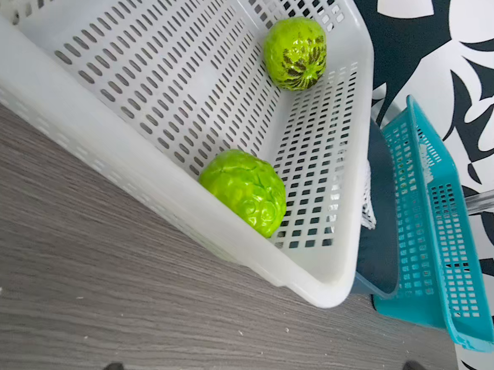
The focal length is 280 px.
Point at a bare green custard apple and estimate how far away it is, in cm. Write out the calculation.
Position in the image: (296, 36)
Edges: (264, 53), (326, 53)
Apparent size = 326 − 264 = 62 px
Actual size ≈ 7.1 cm
Depth = focal length × actual size / apparent size = 280 × 7.1 / 62 = 32.1 cm
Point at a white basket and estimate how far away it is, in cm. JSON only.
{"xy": [126, 63], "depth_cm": 22.1}
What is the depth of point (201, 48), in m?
0.284
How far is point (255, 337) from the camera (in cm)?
25.2
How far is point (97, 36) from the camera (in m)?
0.209
